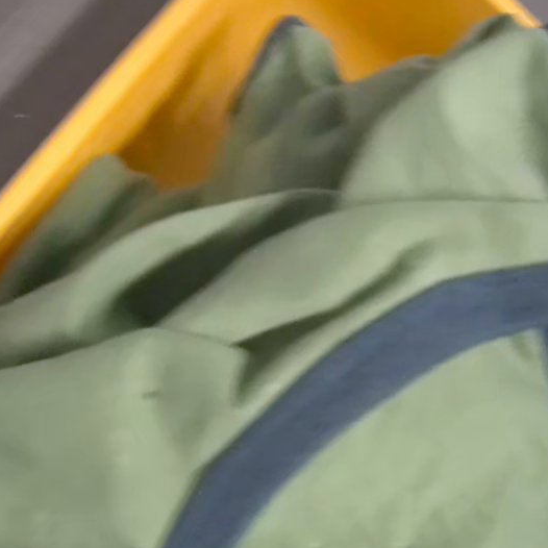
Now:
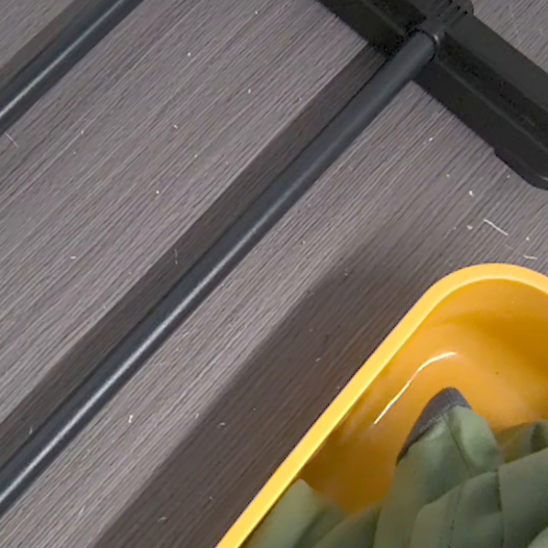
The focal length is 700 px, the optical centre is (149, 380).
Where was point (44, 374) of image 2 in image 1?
out of view
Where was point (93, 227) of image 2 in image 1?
out of view
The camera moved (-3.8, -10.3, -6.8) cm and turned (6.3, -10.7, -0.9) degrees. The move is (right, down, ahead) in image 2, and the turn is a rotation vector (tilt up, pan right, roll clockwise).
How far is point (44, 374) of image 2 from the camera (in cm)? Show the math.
Match in image 1: out of view, so can't triangulate
Depth ≈ 41.6 cm
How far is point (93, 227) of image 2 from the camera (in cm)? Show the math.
Match in image 1: out of view, so can't triangulate
Depth ≈ 43.5 cm
